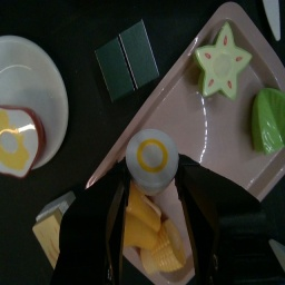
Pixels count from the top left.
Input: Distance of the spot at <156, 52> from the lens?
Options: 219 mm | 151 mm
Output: 219 mm
